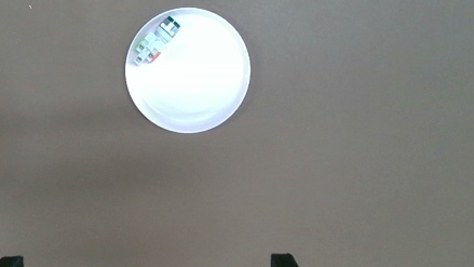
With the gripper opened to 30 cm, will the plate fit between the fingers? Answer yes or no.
Yes
